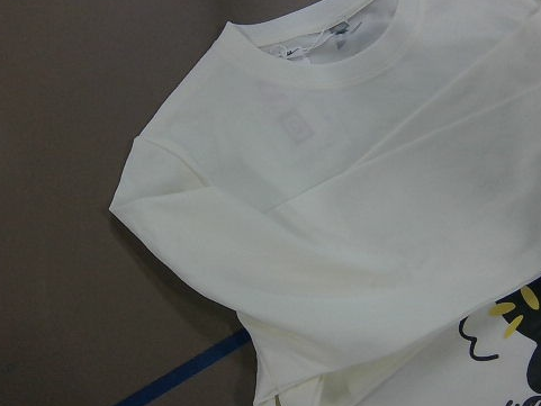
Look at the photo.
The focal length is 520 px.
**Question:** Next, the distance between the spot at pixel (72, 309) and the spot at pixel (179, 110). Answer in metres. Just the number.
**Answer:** 0.171

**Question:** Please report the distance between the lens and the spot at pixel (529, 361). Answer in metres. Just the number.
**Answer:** 0.363

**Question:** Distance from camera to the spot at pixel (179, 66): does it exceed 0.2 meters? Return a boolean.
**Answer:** True

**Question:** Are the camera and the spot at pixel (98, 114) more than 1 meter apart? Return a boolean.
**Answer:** False

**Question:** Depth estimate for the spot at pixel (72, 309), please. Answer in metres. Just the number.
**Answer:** 0.356

